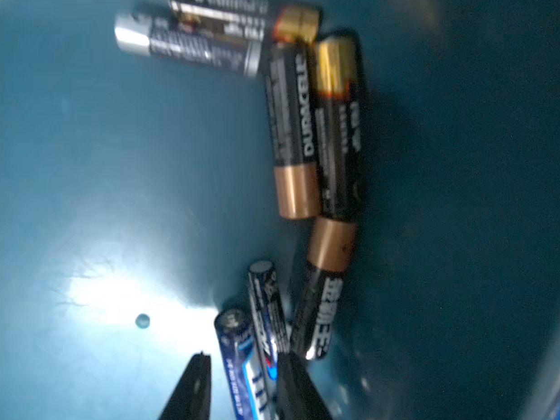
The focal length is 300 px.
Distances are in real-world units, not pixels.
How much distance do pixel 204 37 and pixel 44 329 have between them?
112mm

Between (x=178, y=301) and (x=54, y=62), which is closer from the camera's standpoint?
(x=54, y=62)

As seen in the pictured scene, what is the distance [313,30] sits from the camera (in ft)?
0.306

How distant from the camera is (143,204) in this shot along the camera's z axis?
9.9 cm

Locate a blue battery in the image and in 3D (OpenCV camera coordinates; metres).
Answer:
(239, 374), at (-0.015, 0.053, 0.107)

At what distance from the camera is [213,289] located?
11.2 centimetres

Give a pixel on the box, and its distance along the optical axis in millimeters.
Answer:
[69,167], 91 millimeters

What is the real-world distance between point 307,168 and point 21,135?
0.307 ft

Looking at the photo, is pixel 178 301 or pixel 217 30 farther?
pixel 178 301

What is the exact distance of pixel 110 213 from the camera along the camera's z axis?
0.097 meters

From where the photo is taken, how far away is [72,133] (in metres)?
0.089

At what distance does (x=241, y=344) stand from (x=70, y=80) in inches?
3.89

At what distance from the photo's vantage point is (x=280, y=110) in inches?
3.69

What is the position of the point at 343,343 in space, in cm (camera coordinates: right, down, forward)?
(2.2, 4.4, 11.6)

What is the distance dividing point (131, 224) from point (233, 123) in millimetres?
48

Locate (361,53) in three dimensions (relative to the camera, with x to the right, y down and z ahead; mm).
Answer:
(24, -45, 98)

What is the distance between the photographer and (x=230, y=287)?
0.113 meters

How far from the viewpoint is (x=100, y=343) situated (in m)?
0.108
